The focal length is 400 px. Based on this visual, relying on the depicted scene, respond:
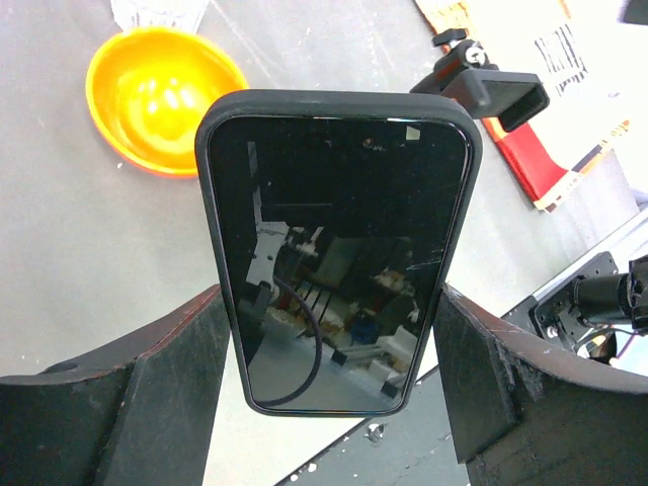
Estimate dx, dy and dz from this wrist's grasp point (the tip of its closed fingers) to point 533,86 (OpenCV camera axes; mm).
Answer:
(128, -119, 99)

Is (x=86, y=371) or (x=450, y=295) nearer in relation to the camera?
(x=86, y=371)

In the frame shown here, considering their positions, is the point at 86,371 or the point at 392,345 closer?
the point at 86,371

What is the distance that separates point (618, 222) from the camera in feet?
2.001

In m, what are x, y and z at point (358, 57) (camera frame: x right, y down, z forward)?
(0.033, -0.206, 0.435)

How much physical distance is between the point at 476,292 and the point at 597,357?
0.225 metres

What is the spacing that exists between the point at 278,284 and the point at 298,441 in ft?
0.834

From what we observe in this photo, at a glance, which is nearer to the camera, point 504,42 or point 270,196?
point 270,196

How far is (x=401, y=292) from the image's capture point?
133 mm

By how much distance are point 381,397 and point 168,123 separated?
0.256m

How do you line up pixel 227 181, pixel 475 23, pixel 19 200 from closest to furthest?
pixel 227 181 < pixel 19 200 < pixel 475 23

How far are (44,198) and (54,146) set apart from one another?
0.134 feet

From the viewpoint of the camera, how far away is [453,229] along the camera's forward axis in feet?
0.388

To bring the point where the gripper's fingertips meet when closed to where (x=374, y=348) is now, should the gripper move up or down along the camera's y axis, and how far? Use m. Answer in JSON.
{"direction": "down", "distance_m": 0.021}

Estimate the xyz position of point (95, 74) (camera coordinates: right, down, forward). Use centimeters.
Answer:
(-15.5, -11.2, 25.9)

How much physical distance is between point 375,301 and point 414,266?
0.064 ft

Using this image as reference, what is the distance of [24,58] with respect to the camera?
0.960 ft

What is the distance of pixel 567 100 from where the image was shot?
58.9 centimetres

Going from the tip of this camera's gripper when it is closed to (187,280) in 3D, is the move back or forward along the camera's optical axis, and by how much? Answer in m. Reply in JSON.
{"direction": "forward", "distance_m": 0.167}

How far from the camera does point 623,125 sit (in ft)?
2.093

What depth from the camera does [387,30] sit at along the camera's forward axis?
0.461 meters

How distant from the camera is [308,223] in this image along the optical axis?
0.117 metres

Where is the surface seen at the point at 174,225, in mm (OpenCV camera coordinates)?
(-125, -15, 320)

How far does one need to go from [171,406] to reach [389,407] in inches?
4.49

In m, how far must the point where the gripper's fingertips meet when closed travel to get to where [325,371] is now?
0.035

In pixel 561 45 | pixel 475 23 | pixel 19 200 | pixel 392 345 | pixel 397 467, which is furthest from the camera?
pixel 561 45

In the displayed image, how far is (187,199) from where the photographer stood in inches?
12.89
